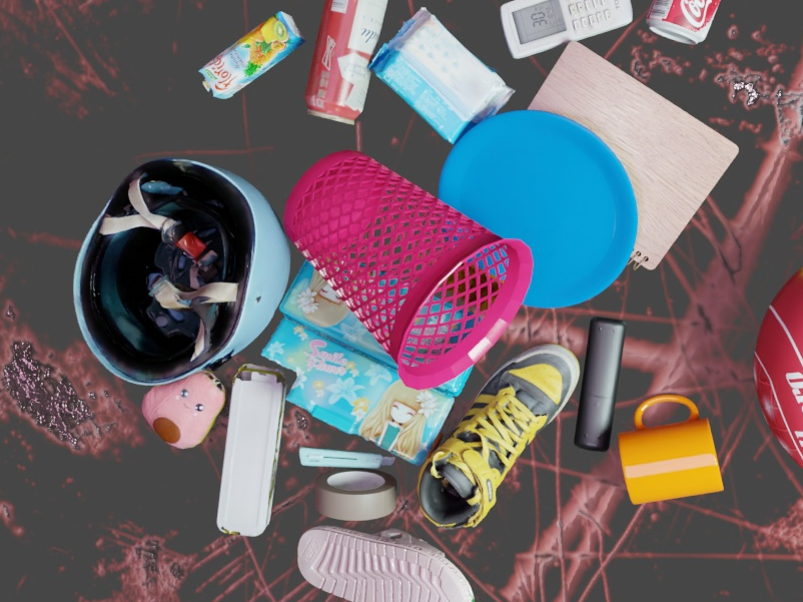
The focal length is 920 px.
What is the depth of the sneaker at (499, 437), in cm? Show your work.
Opposite edges: (563, 347), (431, 522)
Physical span across the view ≈ 24.0 cm
Apparent span = sqrt((563 - 431)^2 + (522 - 347)^2) = 219 px
Depth = focal length * physical span / apparent span = 920 * 24.0 / 219 = 100.8 cm
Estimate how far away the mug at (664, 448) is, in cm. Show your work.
Opposite edges: (656, 394), (677, 498)
Physical span across the view ≈ 11.5 cm
Apparent span = sqrt((677 - 656)^2 + (498 - 394)^2) = 106 px
Depth = focal length * physical span / apparent span = 920 * 11.5 / 106 = 99.8 cm
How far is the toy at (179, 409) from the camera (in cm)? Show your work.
Opposite edges: (141, 404), (225, 404)
Physical span across the view ≈ 10.2 cm
Apparent span = 225 - 141 = 84 px
Depth = focal length * physical span / apparent span = 920 * 10.2 / 84 = 111.7 cm
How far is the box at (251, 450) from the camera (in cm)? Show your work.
Opposite edges: (261, 365), (242, 536)
Physical span across the view ≈ 21.0 cm
Apparent span = sqrt((261 - 242)^2 + (536 - 365)^2) = 172 px
Depth = focal length * physical span / apparent span = 920 * 21.0 / 172 = 112.3 cm
